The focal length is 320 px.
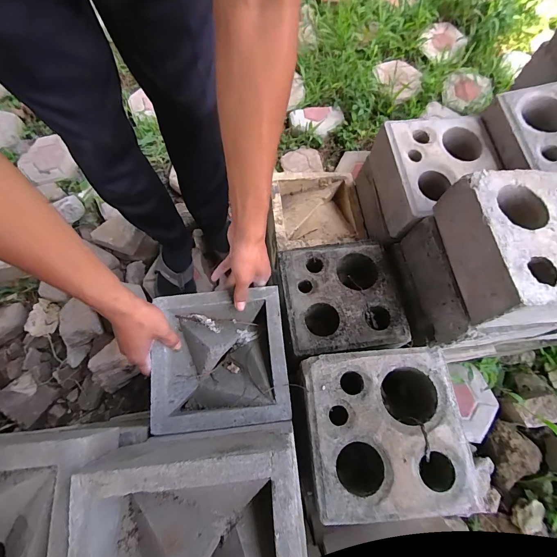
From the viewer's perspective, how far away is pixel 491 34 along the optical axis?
3.992 feet

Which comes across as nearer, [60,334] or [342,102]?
[60,334]

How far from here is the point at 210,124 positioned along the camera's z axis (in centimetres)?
53.3

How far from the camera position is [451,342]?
501 mm

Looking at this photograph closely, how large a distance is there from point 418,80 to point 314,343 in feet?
3.860

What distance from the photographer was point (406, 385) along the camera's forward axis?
528 millimetres

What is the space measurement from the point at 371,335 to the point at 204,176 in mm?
435

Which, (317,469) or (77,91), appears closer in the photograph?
(317,469)

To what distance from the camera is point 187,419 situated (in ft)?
1.520

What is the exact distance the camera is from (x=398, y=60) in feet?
4.061

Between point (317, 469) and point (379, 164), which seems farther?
point (379, 164)

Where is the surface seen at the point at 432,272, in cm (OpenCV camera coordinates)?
(24.9, -1.0, 52.4)

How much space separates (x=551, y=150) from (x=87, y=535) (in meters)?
0.798

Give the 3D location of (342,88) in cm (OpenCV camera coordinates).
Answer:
(23.6, -70.4, 120.1)

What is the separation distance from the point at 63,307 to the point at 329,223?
0.804 m

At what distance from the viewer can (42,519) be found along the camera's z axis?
0.306m

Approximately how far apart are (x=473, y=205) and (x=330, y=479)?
40.0 cm

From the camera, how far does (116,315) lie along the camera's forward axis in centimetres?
40.5

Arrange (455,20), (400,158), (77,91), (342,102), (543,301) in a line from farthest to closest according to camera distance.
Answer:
(455,20) → (342,102) → (400,158) → (77,91) → (543,301)

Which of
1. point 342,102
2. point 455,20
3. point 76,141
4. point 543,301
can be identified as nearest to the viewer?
point 543,301

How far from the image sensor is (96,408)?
870 millimetres

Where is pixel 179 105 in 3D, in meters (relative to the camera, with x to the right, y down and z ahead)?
(-0.151, -0.264, 0.494)

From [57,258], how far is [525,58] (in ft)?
5.932
